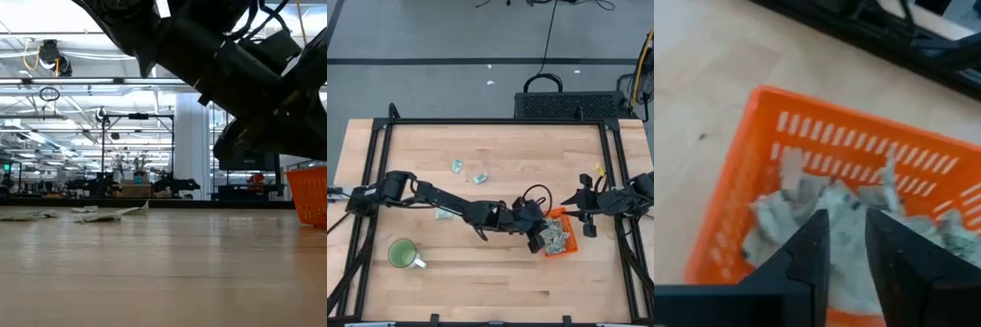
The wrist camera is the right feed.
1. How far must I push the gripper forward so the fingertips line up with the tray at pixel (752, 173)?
2.3 inches
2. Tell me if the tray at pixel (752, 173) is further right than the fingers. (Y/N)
N
